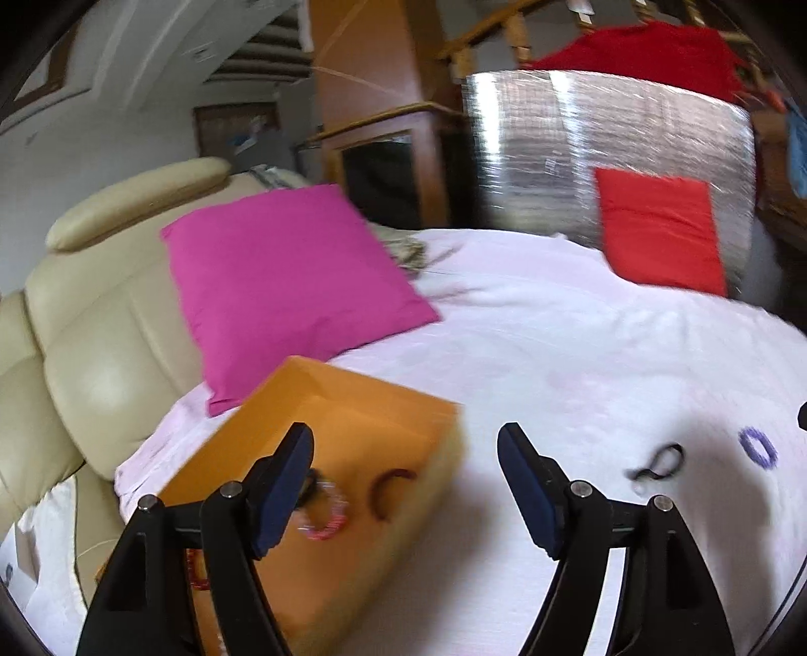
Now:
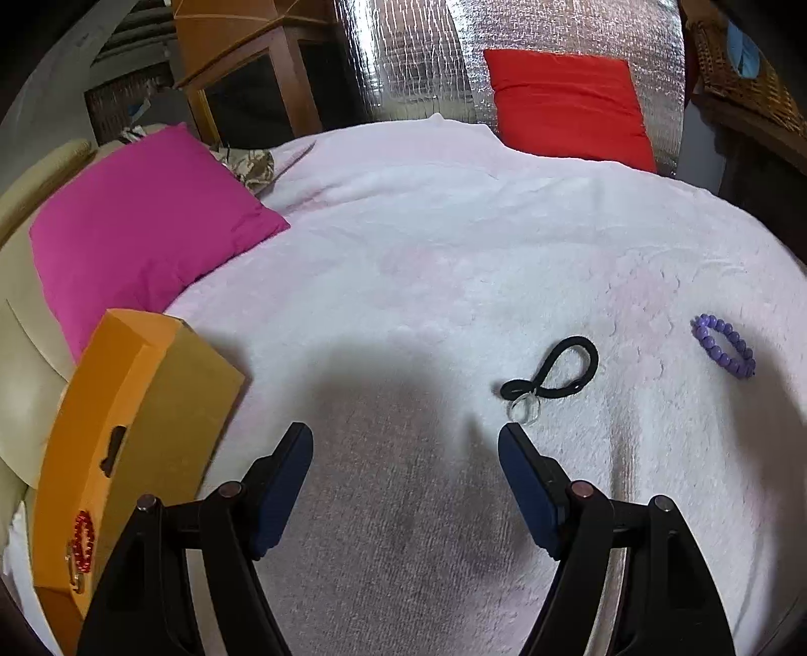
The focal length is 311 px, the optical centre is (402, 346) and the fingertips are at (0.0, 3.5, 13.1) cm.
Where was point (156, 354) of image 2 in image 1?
[333, 407]
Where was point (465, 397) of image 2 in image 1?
[610, 477]
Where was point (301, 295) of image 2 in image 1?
[488, 392]
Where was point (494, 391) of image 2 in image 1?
[624, 475]
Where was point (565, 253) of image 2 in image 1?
[665, 384]
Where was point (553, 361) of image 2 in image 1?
[658, 457]
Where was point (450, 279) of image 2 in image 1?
[595, 398]
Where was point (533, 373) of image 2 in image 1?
[647, 464]
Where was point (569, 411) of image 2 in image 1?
[665, 489]
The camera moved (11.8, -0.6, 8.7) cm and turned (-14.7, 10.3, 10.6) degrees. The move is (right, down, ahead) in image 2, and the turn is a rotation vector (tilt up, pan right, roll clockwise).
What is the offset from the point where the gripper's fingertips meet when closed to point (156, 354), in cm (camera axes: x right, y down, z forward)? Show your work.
Match in image 1: (333, 407)
Lens distortion: too large to triangulate
Estimated depth ≈ 23.0 cm
Right of the camera ≈ -23.8 cm
Down from the camera ≈ 0.8 cm
Offset = (right, down, depth) − fingertips = (-23.8, 0.8, 23.0) − (0.0, 3.5, 13.1) = (-23.8, -2.7, 9.9) cm
Would the fingertips close on that exact spot? no
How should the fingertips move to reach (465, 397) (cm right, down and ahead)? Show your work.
Match in image 1: (610, 477)
Lens distortion: too large to triangulate
Estimated depth ≈ 16.4 cm
Right of the camera = (x − centre x) × depth / focal length = (465 − 402) × 16.4 / 311 = 3.3 cm
Down from the camera = (y − centre y) × depth / focal length = (397 − 346) × 16.4 / 311 = 2.7 cm
Offset = (right, down, depth) − fingertips = (3.3, 2.7, 16.4) − (0.0, 3.5, 13.1) = (3.3, -0.8, 3.3) cm
Would the fingertips close on that exact spot? no
